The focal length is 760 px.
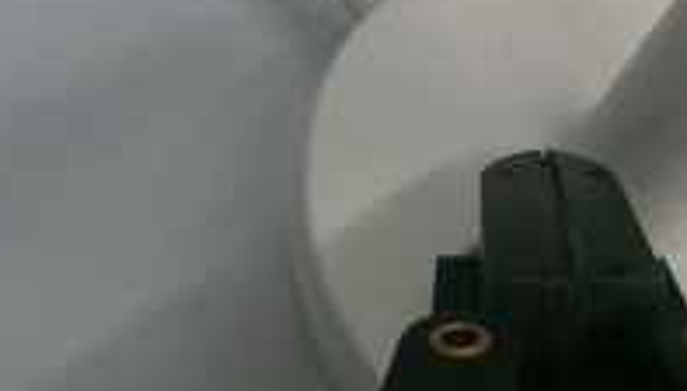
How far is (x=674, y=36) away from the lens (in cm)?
8.3

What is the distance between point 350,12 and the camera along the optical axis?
0.147 meters

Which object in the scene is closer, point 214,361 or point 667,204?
point 667,204

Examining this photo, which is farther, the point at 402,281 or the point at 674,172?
the point at 402,281

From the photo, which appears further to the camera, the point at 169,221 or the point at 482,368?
the point at 169,221

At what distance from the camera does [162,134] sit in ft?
0.480

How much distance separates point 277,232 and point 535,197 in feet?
0.208

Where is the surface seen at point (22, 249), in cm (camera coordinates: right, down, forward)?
(-5.2, 0.9, 13.5)

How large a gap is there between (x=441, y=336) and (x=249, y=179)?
80 mm

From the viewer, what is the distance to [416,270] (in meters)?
0.108

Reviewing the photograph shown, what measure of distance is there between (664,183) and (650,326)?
0.86 inches

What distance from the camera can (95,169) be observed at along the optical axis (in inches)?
5.60

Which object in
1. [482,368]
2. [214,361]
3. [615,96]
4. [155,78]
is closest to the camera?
[482,368]

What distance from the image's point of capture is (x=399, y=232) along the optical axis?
0.110 meters

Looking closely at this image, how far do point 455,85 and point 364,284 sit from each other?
37mm

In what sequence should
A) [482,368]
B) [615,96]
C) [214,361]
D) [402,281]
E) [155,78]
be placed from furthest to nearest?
[155,78]
[214,361]
[402,281]
[615,96]
[482,368]

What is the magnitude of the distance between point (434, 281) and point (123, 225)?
0.063 m

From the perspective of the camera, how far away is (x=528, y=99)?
0.121 m

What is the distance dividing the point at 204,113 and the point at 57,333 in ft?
0.151

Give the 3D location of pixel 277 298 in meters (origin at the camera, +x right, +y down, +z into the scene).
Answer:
(-0.011, 0.018, 0.135)

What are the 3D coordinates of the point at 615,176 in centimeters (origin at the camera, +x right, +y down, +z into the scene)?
(3.3, -0.2, 8.9)

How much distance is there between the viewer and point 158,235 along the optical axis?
5.43 inches

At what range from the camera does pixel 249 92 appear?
5.97 inches
